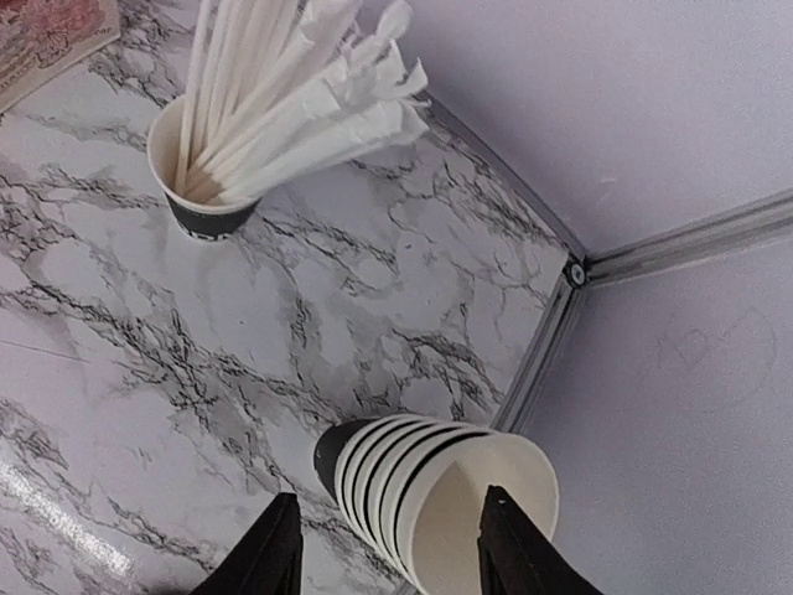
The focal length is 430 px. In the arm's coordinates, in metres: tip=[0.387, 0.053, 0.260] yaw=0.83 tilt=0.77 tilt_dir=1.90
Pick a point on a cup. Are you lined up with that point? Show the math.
Cup: at (213, 222)
Spot straight below the gripper: (254, 421)
Error right in the picture: about -0.041 m
Error up in the picture: about 0.132 m
Picture right, in the arm's axes = (cos(yaw), sin(yaw)) = (cos(0.83), sin(0.83)) = (0.675, 0.738)
Picture up, in the arm's axes = (-sin(yaw), cos(yaw)) = (-0.738, 0.675)
Move = error right * picture right + error up * picture up = -0.041 * (0.675, 0.738) + 0.132 * (-0.738, 0.675) = (-0.125, 0.059) m
New position = tip + move = (0.387, 0.053) + (-0.125, 0.059) = (0.262, 0.112) m
Length of the move = sqrt((-0.125)^2 + 0.059^2) = 0.138 m
Lined up (within 0.02 m)? 0.138 >= 0.02, so no
